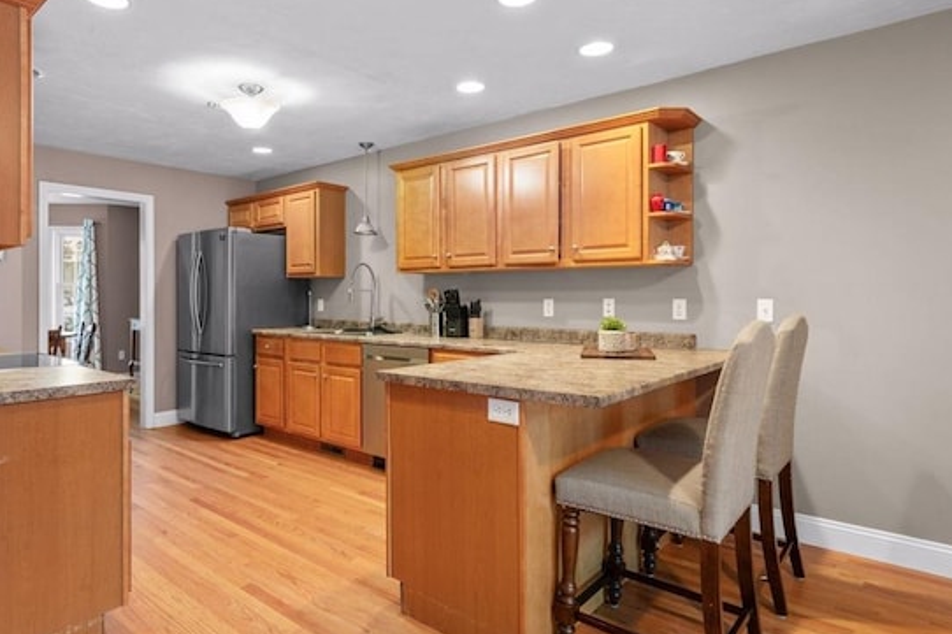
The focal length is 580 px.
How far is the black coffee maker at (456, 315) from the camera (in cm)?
424.6
